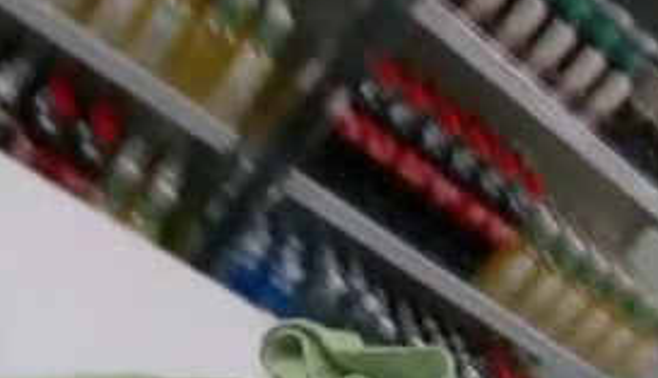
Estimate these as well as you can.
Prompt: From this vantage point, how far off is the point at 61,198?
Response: 22.8 inches

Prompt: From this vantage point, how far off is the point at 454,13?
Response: 54.4 inches

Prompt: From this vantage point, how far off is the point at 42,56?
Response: 56.8 inches

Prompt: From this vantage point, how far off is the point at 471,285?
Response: 59.4 inches

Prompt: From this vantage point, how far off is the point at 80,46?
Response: 48.8 inches

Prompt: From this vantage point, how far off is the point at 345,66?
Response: 48.4 inches

